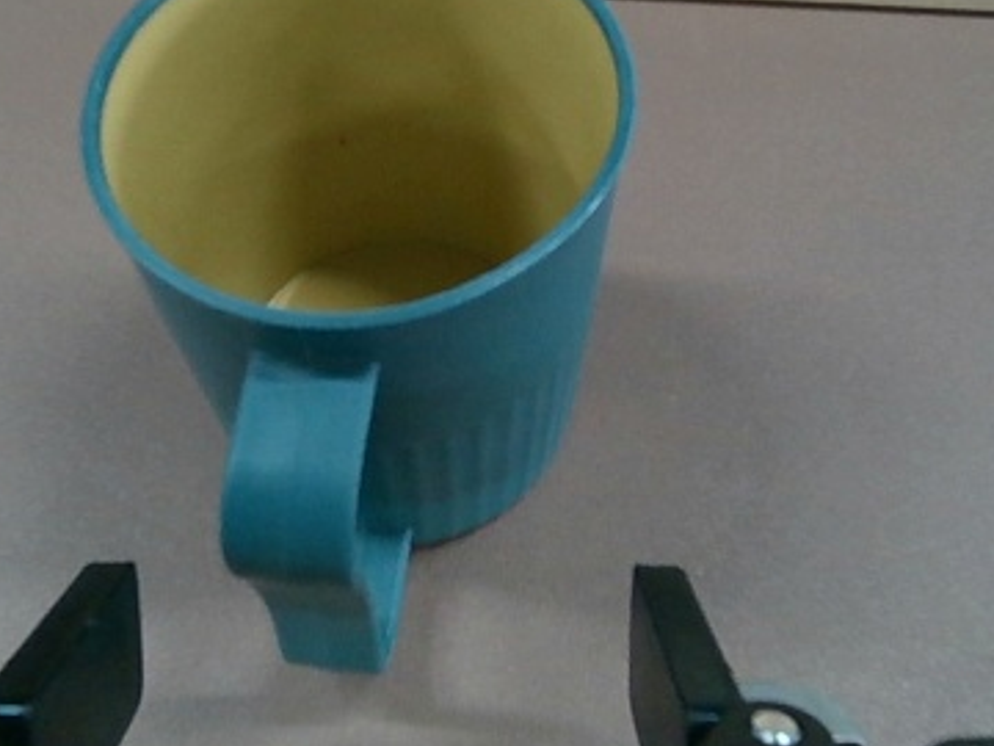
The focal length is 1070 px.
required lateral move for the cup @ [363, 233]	left
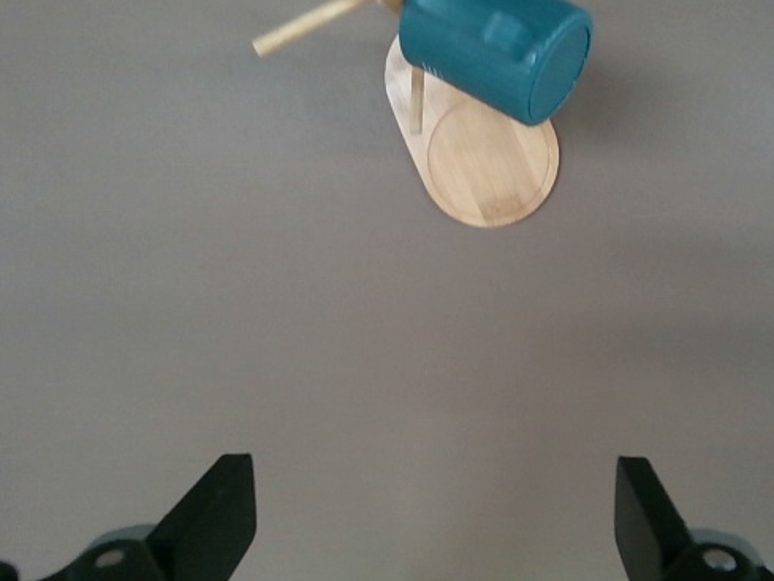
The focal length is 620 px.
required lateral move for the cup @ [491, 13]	right
